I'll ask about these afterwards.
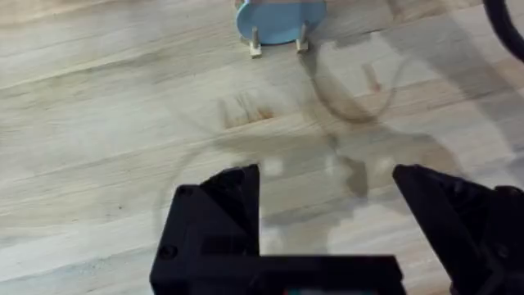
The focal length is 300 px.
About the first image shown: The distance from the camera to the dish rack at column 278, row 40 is 42.8 cm.
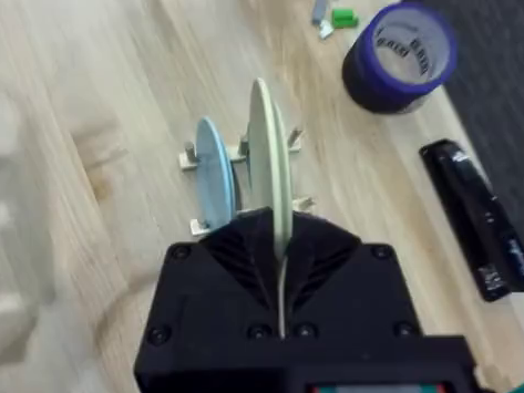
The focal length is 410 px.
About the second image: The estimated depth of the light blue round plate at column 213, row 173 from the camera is 35.0 cm.
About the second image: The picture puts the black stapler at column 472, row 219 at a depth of 41.9 cm.
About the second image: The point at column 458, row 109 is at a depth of 142.8 cm.
